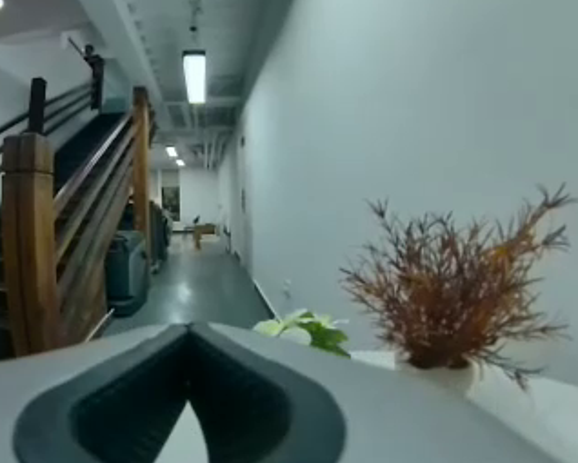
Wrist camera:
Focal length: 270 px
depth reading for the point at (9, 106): 1.76 m
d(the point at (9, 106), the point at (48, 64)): 1.12 m
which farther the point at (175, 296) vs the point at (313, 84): the point at (175, 296)
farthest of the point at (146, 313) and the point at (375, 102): the point at (146, 313)
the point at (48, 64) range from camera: 2.32 m
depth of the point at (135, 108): 2.47 m
